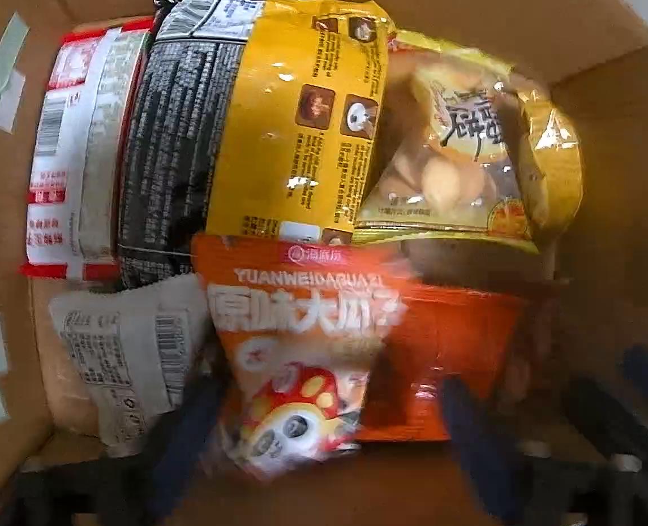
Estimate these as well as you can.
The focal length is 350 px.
From this vantage point, how far off is the point at <241, 315>? No need to be exact. Reply in plain English. Maybe 10 cm.
how far the point at <305, 448> from the point at <84, 77>
No need to be exact. Reply in plain English. Approximately 20 cm.
Which sits closer to the camera, the point at <240, 391> or the point at <434, 169>, in this frame? Reply in plain English. The closer one is the point at <240, 391>.
Can you tell how far the point at <430, 501> is from the camera? No need to be exact. Reply in plain English. Maybe 12 cm.
Estimate the distance between the camera and the point at <305, 448>. No need to be exact. Reply in plain English. 12 cm, roughly.
How far apart are the point at <153, 119> and the point at <241, 315> in real space, point to point? No need to be exact. Reply in plain English. About 8 cm, straight-line.
does the camera sit more than 20 cm from the point at <84, 77>
Yes or no? No
